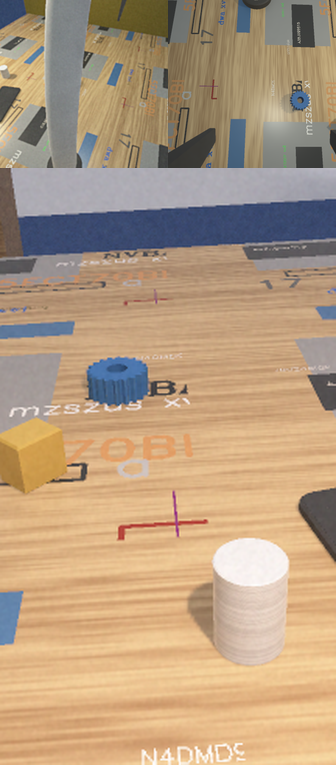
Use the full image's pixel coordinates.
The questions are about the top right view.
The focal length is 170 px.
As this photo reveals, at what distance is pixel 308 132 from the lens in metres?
0.399

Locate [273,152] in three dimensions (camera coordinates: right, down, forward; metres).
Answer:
(0.050, 0.159, 0.396)

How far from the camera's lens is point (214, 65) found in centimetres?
45.4

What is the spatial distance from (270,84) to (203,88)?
16.9 centimetres

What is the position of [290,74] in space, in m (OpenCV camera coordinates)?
(0.101, -0.026, 0.434)

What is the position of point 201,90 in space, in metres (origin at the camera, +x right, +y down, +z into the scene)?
(-0.125, 0.017, 0.441)

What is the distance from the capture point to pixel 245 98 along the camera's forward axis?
0.429 meters

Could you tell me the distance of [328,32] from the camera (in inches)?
17.85

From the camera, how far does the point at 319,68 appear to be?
0.432 metres

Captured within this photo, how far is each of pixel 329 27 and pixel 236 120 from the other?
14.20 inches

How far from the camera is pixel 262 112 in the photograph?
16.45 inches

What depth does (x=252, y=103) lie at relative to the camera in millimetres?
424

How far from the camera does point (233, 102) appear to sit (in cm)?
42.9

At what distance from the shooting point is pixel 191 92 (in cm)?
44.2

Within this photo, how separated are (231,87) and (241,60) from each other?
77 millimetres
